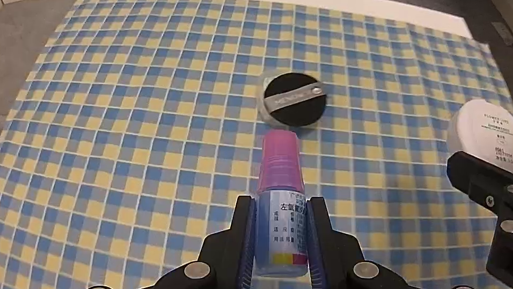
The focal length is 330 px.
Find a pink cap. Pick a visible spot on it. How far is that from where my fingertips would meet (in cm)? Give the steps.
Where the fingertips would meet: pixel (275, 209), depth ≈ 13.1 cm
Pink cap: pixel (280, 152), depth ≈ 13.2 cm
Forward = object depth − fingertip depth = 13.2 − 13.1 = 0.1 cm
Right of the fingertips ≈ 0.2 cm
Down from the fingertips ≈ -2.3 cm
Distance = √(forward² + right² + down²) = √(0.1² + 0.2² + (-2.3)²) = 2.3 cm
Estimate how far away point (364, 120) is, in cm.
30.8
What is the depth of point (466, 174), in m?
0.137
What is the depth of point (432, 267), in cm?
23.5
